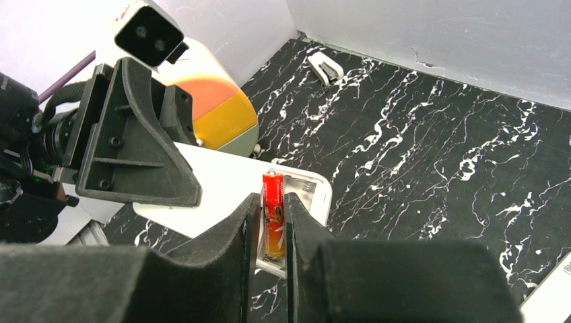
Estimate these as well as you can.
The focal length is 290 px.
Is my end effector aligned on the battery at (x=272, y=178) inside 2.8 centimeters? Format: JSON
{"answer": true}
